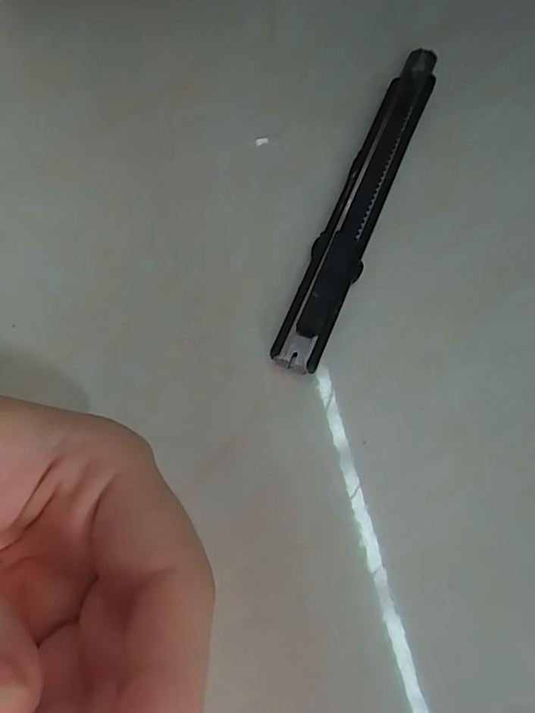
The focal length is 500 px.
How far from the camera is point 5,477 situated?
10.5 cm

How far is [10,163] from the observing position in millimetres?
185

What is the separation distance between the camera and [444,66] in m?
0.199

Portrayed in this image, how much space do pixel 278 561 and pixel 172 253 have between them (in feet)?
0.345

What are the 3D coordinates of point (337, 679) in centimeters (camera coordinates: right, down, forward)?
(1.9, 8.8, 13.7)

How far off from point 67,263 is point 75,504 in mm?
101

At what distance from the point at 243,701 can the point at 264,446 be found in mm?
69

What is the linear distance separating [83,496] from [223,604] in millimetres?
62

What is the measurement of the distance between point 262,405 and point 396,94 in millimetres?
127

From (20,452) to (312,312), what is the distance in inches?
3.48

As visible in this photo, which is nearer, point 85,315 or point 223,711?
point 223,711

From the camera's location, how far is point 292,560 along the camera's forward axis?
0.476 ft

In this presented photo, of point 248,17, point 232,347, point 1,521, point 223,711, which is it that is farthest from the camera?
point 248,17

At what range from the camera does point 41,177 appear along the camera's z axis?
18.4cm

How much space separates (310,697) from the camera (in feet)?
0.446

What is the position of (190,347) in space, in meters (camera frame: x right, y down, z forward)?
(-0.026, -0.003, 0.167)

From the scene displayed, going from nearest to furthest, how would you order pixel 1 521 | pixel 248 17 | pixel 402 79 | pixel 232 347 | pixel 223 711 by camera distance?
pixel 1 521, pixel 223 711, pixel 232 347, pixel 402 79, pixel 248 17

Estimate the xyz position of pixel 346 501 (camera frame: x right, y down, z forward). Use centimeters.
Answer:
(2.3, 4.3, 14.9)

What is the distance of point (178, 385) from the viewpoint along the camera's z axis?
0.162 meters

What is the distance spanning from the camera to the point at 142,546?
93 millimetres

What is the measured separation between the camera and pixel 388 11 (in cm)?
20.6

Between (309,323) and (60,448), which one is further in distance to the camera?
(309,323)

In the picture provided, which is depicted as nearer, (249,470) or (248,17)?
(249,470)
